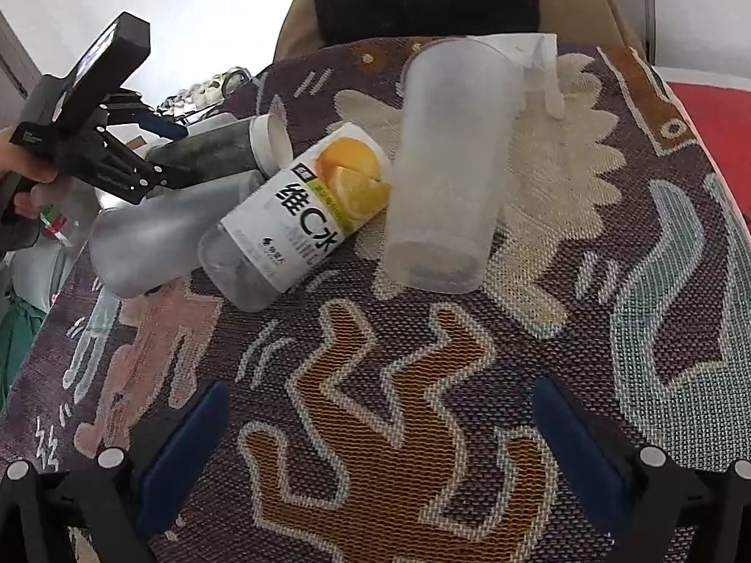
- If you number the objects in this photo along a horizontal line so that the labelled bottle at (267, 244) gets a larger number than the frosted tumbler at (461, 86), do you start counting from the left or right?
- right
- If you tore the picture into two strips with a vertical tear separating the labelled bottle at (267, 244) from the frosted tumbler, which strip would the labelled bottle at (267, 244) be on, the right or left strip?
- left
